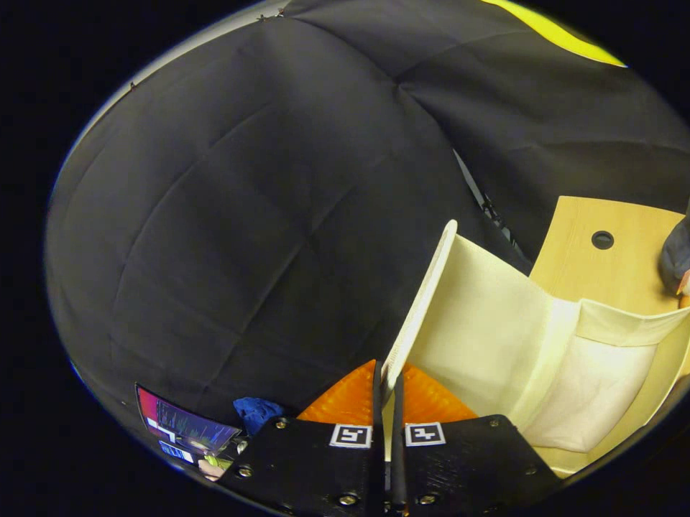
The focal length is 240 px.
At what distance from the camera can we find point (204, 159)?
458mm

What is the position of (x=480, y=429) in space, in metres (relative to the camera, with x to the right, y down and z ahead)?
(0.044, 0.070, 0.051)

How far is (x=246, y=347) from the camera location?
0.589m

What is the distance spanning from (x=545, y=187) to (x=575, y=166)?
0.151m

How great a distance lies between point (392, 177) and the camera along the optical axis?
2.079ft

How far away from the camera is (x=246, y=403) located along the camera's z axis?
23.77 inches

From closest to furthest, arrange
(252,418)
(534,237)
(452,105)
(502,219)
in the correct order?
1. (452,105)
2. (252,418)
3. (534,237)
4. (502,219)

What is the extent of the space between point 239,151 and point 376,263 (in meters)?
0.522

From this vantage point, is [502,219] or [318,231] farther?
[502,219]

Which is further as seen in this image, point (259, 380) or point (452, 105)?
point (259, 380)

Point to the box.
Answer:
(596, 373)

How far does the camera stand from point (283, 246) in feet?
1.904

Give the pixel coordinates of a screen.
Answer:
[182,427]

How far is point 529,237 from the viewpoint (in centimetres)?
71.8

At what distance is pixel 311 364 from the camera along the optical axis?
2.194 ft

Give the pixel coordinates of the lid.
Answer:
(424,301)

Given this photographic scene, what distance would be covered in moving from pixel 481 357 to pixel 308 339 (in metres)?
0.572

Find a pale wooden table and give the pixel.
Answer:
(632,270)

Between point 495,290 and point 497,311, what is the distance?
0.073 ft

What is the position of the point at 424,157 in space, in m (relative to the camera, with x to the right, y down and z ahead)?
(0.230, -0.363, 0.639)

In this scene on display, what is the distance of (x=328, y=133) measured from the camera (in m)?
0.547
